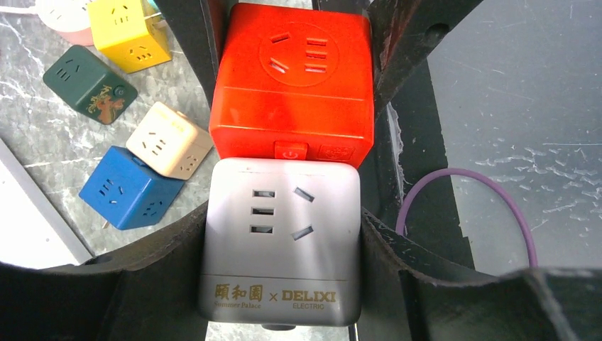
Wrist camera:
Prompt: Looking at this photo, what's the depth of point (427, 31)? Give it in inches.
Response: The camera is 4.0 in from point (427, 31).

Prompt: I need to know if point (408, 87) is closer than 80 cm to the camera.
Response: yes

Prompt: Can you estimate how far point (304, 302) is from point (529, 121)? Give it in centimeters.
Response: That's roughly 36.2 cm.

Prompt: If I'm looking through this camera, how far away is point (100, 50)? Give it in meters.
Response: I'd estimate 0.326 m.

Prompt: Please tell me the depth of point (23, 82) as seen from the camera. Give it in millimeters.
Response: Looks like 383 mm.

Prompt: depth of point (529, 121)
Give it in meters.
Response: Estimated at 0.337 m.

